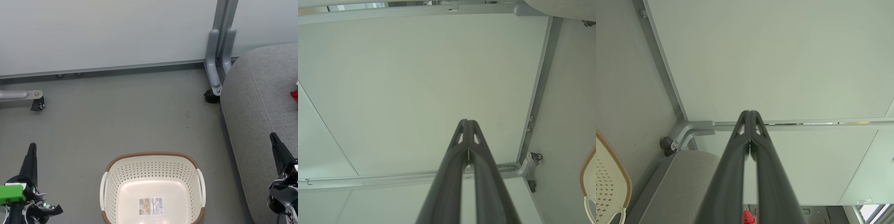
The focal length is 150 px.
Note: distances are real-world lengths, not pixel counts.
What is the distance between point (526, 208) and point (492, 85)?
0.71 meters

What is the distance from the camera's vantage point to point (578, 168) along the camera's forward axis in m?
0.58

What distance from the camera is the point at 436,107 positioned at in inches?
33.28

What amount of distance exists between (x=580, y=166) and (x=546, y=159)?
248 millimetres

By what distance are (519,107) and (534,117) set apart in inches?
6.77

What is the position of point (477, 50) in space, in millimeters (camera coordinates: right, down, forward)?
(138, -278, 682)

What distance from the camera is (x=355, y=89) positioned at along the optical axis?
798mm

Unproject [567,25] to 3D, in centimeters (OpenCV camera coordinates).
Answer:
(50.7, -36.6, 58.0)

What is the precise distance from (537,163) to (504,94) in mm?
458

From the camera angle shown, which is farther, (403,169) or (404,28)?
(403,169)

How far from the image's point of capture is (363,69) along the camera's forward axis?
74.5cm

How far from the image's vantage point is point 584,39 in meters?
0.50

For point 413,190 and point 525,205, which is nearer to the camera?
point 525,205

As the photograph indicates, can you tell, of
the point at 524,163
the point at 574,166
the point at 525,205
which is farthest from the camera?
the point at 524,163

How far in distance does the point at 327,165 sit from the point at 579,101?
1.50 m

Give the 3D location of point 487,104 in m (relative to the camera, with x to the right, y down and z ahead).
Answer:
(0.225, -0.040, 0.829)

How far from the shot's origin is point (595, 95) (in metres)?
0.48

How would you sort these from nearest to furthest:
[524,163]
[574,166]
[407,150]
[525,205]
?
[574,166]
[525,205]
[524,163]
[407,150]

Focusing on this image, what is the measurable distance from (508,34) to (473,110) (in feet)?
1.34

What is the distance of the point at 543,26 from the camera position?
24.09 inches

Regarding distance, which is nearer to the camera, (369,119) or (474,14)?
(474,14)

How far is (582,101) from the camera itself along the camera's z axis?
53.2 centimetres

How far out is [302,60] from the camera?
2.392 ft
